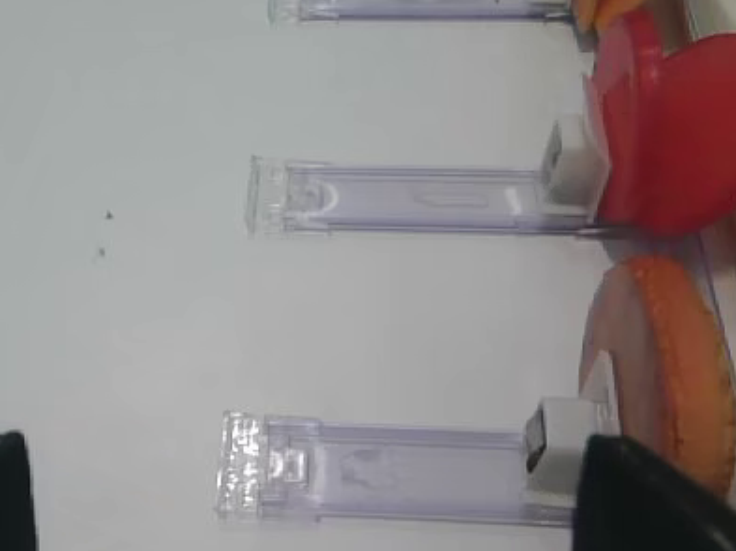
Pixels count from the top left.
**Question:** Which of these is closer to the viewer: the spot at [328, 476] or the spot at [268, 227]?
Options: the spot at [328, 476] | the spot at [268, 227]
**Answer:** the spot at [328, 476]

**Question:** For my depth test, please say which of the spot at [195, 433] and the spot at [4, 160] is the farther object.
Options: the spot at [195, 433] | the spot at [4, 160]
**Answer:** the spot at [4, 160]

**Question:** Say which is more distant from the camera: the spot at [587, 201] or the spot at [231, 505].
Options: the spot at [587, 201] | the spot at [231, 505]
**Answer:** the spot at [587, 201]

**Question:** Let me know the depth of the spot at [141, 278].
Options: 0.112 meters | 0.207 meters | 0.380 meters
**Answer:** 0.380 meters

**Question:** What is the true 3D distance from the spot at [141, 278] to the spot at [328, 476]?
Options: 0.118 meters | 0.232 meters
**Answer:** 0.118 meters

